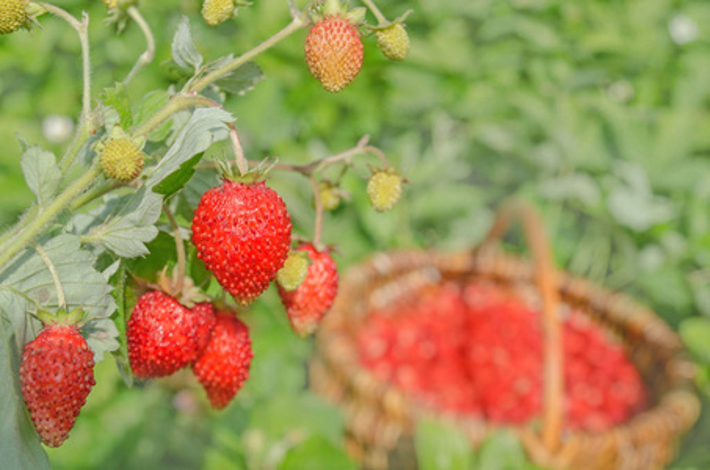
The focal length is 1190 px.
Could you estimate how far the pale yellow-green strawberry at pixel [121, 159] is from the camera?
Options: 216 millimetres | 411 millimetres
216 millimetres
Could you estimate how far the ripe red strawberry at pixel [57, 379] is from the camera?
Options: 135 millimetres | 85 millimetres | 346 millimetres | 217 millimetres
217 millimetres
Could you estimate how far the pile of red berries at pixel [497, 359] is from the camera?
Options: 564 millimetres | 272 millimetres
564 millimetres
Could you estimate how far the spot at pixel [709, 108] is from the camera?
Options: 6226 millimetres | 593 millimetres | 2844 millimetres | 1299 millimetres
593 millimetres
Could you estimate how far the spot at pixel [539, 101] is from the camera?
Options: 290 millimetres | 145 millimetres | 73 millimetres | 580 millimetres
580 millimetres
